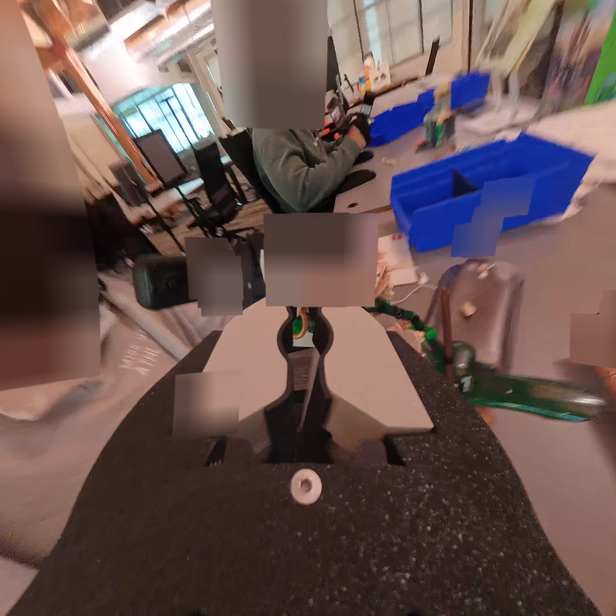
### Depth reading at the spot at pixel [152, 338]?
0.377 m.

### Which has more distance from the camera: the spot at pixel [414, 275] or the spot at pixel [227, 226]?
The spot at pixel [227, 226].

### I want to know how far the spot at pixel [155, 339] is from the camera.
0.379 m.

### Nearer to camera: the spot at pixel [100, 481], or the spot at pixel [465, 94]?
The spot at pixel [100, 481].

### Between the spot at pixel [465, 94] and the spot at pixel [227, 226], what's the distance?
3.068 m.

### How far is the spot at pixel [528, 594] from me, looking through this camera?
0.038 m.

